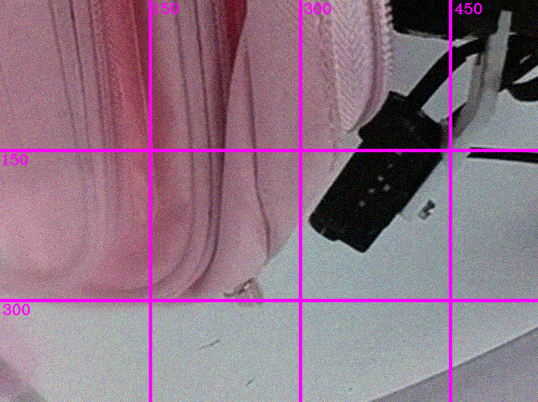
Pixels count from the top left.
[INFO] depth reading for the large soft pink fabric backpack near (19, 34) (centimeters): 16.0
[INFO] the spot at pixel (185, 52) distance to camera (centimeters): 15.9
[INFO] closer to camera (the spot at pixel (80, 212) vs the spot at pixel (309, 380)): spot at pixel (80, 212)
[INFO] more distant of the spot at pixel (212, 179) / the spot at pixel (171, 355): spot at pixel (171, 355)
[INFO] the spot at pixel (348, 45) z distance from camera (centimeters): 10.3
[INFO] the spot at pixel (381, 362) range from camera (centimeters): 51.4
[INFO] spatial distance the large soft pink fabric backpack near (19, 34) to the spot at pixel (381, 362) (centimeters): 44.7
